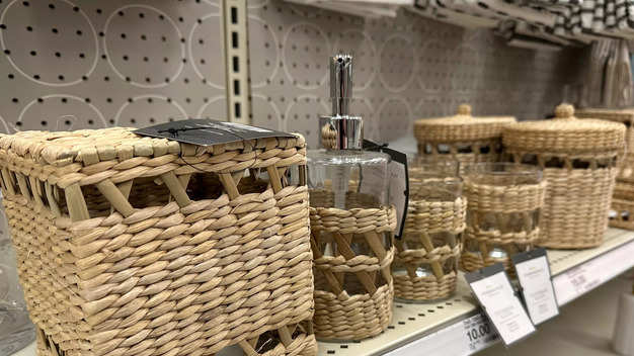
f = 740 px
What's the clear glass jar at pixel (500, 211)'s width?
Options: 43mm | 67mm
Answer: 67mm
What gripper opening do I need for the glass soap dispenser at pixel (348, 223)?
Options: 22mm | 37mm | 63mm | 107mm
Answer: 63mm
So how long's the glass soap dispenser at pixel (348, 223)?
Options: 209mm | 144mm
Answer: 209mm
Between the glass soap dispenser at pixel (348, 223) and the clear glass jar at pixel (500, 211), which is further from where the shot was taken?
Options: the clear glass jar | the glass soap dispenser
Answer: the clear glass jar
